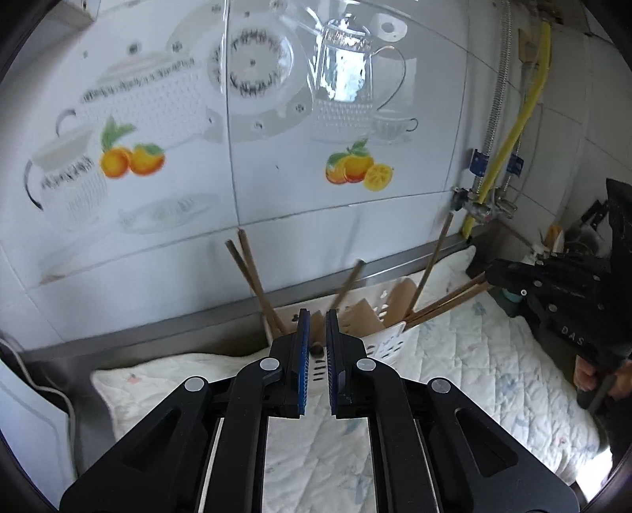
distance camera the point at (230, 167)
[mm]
Roughly 206 millimetres.
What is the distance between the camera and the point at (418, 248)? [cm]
Roughly 42.0 centimetres.
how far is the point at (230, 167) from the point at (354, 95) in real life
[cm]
Roughly 14.6 centimetres.
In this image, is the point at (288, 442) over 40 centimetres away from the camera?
No.
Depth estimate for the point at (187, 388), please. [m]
Roughly 0.061 metres.
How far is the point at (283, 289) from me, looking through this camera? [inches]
Roughly 12.9 inches.
